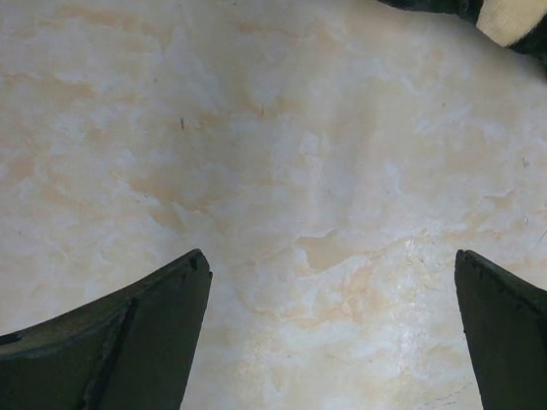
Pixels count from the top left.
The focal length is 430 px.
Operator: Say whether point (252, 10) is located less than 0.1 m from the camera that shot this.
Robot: no
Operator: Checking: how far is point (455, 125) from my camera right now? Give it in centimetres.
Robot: It's roughly 31.3 cm from the lens.
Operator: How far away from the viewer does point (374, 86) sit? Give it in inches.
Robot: I'd estimate 12.2 in.
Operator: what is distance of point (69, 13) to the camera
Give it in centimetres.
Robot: Depth: 30.2 cm.
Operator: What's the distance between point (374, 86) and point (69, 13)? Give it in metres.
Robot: Roughly 0.213 m.
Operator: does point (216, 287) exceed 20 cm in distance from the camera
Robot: yes
